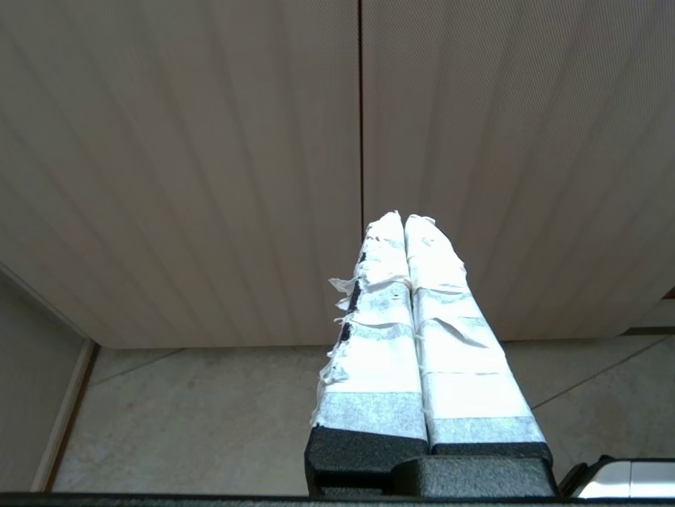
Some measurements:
Q: point [667, 432] further than 100 centimeters from cam
A: No.
Q: Given point [321, 283] and point [526, 89], return the one closer to the camera.
A: Point [526, 89].
Q: How far does the camera sit from point [384, 35]? No need to be exact.
A: Roughly 31 centimeters.
Q: Depth to point [215, 353], please. No need to be exact.
A: Roughly 82 centimeters.
Q: Can you tell if point [422, 128] is more than 70 centimeters away from the camera?
A: No.
